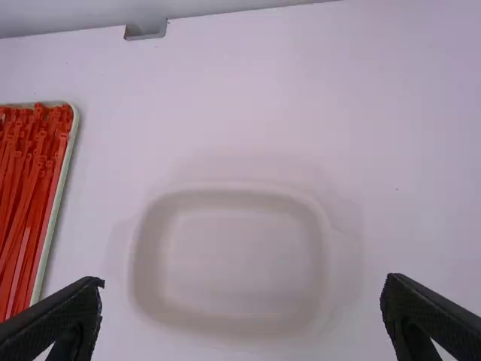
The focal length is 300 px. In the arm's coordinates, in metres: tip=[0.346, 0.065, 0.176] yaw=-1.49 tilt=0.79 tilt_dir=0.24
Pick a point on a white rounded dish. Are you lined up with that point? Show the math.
White rounded dish: pixel (225, 192)
Going straight down, the gripper lands at: (278, 286)
Gap right in the image ≈ -0.046 m
Gap up in the image ≈ 0.090 m
Image right, in the arm's axes = (cos(yaw), sin(yaw)) = (cos(-1.49), sin(-1.49)) = (0.081, -0.997)
Image up, in the arm's axes = (-sin(yaw), cos(yaw)) = (0.997, 0.081)
Move = gap right · image right + gap up · image up = -0.046 · (0.081, -0.997) + 0.090 · (0.997, 0.081) = (0.086, 0.053) m
New position = tip + move = (0.346, 0.065) + (0.086, 0.053) = (0.432, 0.118) m
Distance to move = √(0.086² + 0.053²) = 0.101 m
Lined up (within 0.02 m)? 0.101 ≥ 0.02, so no
